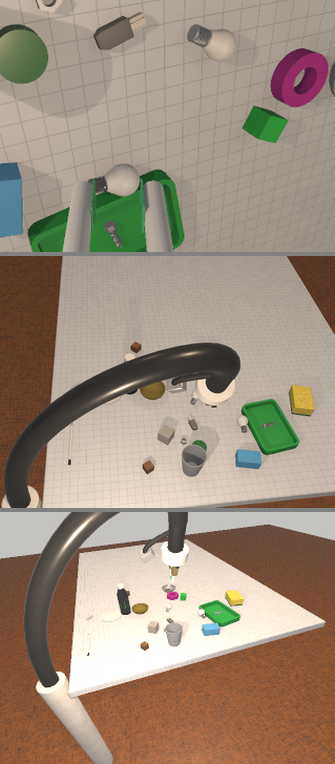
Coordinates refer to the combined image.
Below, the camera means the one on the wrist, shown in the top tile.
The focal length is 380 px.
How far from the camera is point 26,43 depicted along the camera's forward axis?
30.0 centimetres

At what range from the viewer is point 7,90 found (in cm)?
32.7

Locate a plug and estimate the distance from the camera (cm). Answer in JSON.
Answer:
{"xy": [118, 30], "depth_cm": 34.2}

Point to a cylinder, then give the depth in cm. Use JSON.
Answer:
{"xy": [19, 54], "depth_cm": 30.1}

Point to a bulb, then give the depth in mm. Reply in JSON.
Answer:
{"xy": [118, 180], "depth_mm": 390}

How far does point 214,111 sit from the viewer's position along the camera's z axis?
17.70 inches

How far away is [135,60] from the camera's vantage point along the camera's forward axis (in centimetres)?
37.5

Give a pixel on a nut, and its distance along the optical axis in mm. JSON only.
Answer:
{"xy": [55, 0], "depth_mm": 311}

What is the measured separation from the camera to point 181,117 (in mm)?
431

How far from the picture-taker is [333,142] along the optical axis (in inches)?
22.71

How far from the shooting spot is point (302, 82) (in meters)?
0.49
